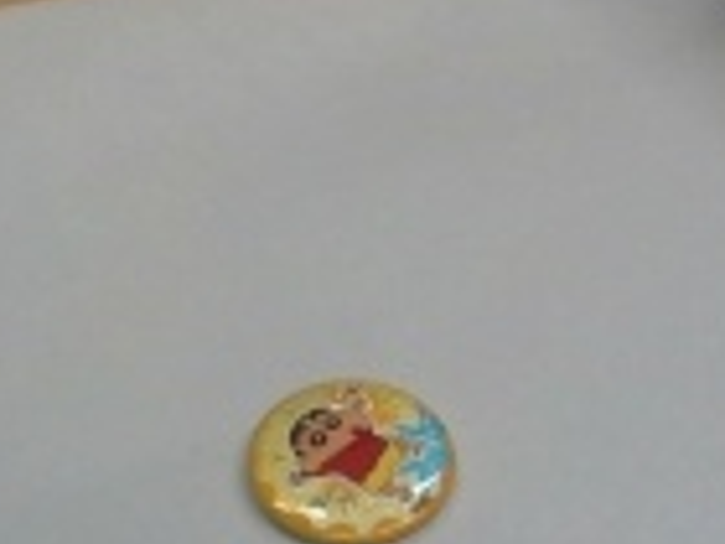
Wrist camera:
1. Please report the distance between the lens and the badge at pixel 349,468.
I'd estimate 9.5 in.
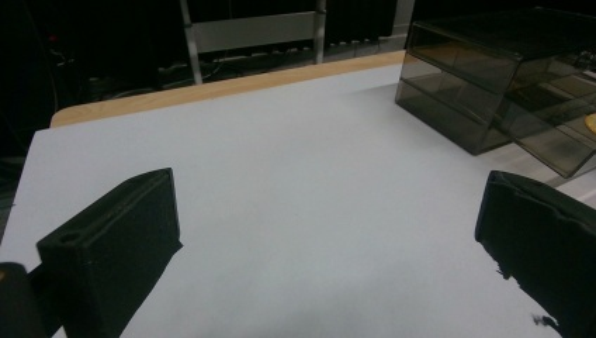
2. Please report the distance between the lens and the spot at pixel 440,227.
I'd estimate 9.7 in.
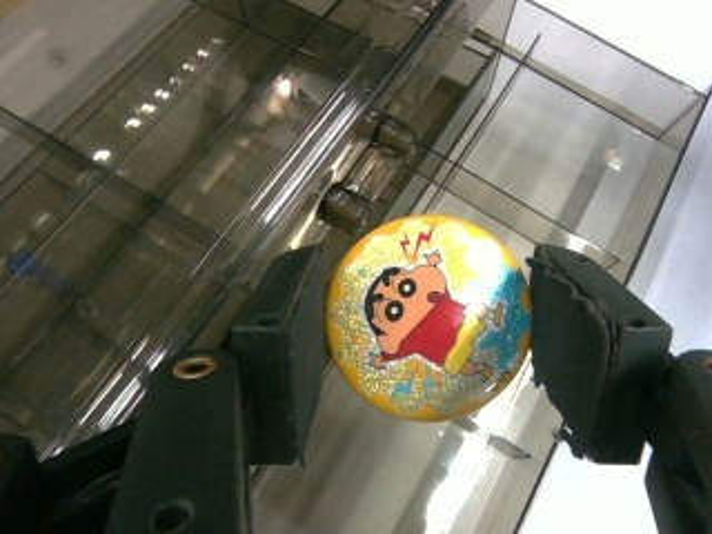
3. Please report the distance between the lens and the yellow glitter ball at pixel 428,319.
I'd estimate 3.4 in.
